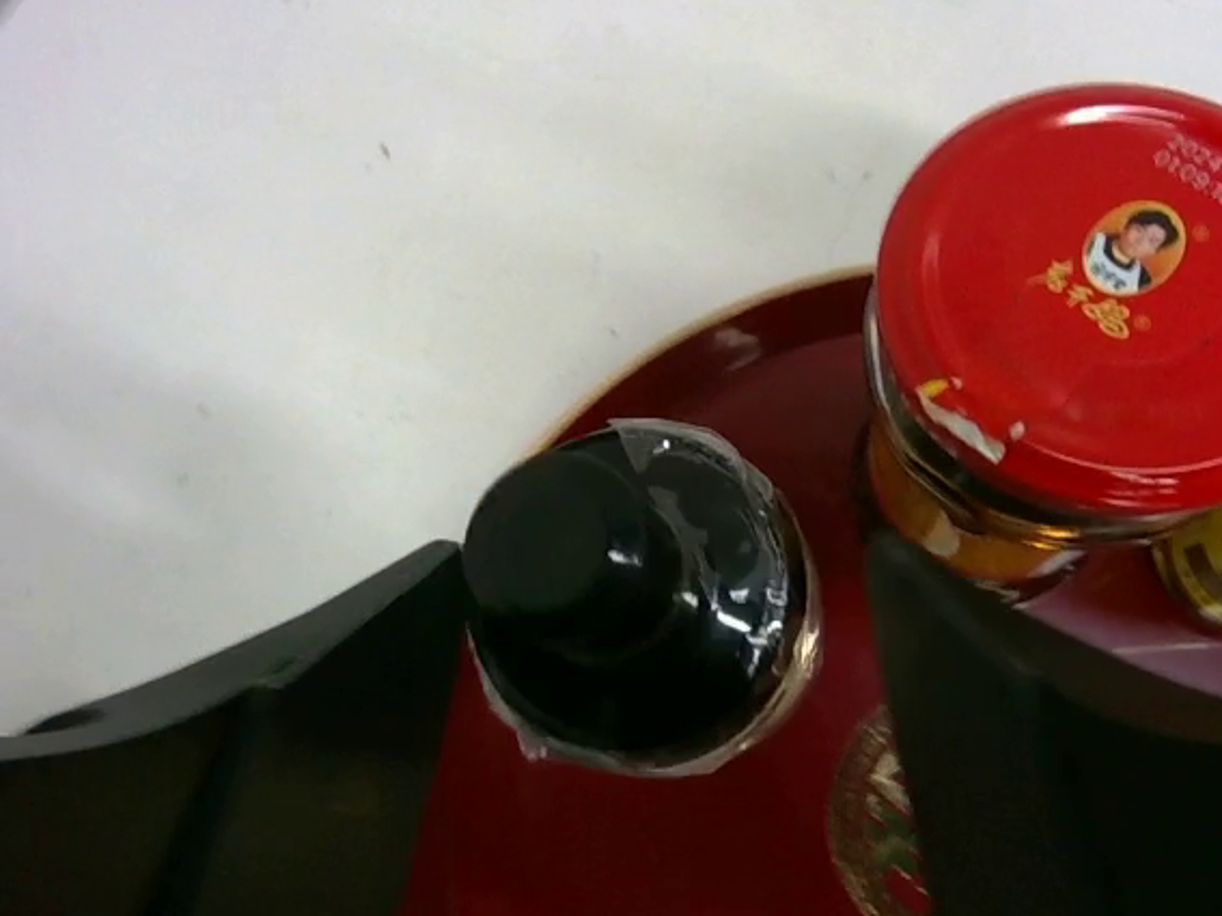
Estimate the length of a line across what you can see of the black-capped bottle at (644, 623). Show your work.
True span ≈ 5.7 cm
Edges: (624, 423), (659, 773)
Apparent span = √((659 - 624)² + (773 - 423)²) = 352 px
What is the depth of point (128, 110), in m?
0.338
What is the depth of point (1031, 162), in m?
0.122
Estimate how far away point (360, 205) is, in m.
0.305
